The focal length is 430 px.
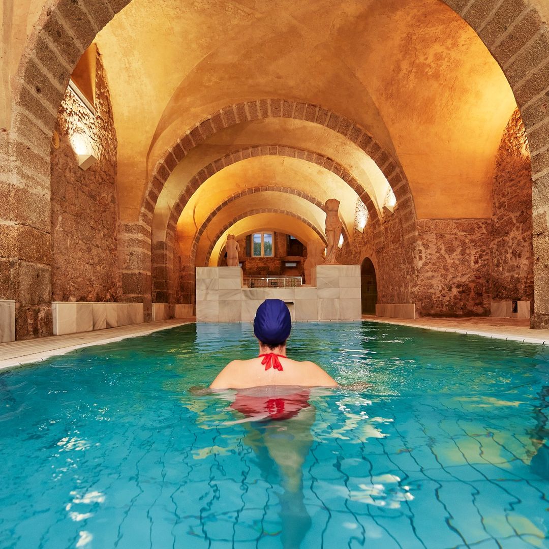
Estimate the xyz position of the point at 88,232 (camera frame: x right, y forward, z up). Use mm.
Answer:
(-3973, 9188, 894)

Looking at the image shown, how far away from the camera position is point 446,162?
11.4 m

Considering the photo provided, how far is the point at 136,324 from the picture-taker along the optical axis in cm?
1131

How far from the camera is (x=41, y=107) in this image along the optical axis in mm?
6160

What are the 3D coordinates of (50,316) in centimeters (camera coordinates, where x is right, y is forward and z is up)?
(-353, 680, -67)

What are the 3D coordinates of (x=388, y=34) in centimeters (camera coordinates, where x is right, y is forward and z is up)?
(248, 936, 521)

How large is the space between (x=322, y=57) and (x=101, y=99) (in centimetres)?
535

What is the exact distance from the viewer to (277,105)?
1283cm

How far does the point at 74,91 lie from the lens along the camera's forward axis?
324 inches

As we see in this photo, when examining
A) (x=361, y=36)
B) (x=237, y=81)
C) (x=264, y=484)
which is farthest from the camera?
(x=237, y=81)

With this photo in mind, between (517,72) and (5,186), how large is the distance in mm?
7134

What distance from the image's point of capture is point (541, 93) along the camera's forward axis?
5.84 meters

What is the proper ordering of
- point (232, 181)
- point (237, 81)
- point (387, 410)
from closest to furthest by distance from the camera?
point (387, 410) < point (237, 81) < point (232, 181)

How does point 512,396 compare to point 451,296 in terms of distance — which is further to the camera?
point 451,296

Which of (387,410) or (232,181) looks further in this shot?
(232,181)

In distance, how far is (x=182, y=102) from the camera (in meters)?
11.4

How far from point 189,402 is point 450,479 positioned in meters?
1.57

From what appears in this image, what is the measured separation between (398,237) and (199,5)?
27.0ft

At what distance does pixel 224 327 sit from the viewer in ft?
32.8

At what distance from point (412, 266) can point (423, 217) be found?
1386 mm

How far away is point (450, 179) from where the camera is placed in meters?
11.6

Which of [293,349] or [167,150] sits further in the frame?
[167,150]

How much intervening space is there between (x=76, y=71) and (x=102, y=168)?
206cm
